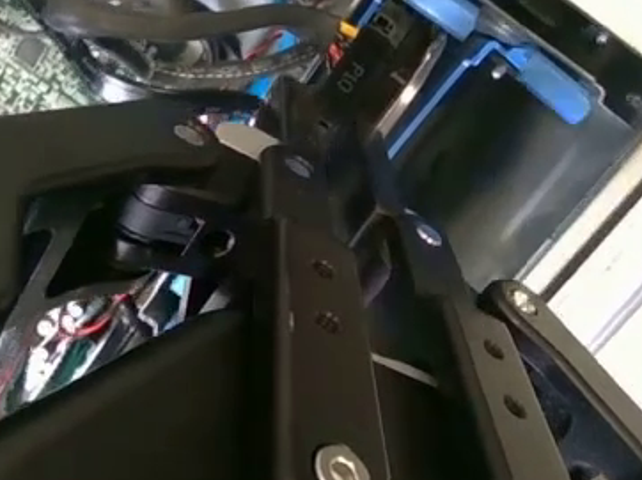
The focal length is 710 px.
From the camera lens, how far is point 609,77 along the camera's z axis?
6.18 inches

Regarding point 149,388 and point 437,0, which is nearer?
point 149,388

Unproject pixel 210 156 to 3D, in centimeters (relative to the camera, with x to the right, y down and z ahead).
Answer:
(-1.7, -1.3, 10.9)

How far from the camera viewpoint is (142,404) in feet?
0.238

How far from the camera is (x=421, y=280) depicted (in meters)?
0.111

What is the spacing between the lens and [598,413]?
10.2cm

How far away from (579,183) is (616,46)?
0.033m

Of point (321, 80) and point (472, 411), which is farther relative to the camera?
point (321, 80)

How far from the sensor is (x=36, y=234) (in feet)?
0.295

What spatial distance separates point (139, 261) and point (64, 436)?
44 millimetres

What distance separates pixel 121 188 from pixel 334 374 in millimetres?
41

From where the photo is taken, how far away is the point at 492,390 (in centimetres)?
8.8

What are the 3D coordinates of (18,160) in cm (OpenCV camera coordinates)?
(-3.8, -1.0, 8.5)

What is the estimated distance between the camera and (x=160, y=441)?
7.0 centimetres

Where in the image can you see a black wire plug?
[355, 69]

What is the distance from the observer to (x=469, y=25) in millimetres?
153

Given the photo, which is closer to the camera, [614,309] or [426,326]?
[426,326]
